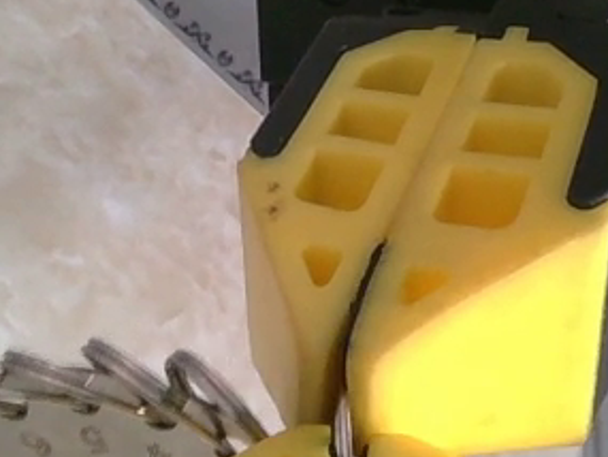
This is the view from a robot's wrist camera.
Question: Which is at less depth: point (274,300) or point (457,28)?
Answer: Point (274,300).

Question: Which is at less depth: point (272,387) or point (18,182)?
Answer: Point (272,387).

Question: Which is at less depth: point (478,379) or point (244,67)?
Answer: Point (478,379).

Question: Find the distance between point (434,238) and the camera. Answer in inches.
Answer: Approx. 4.0 inches.

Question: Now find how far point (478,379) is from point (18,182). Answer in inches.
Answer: Approx. 15.0 inches.

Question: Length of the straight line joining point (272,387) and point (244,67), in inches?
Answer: Approx. 24.6 inches.

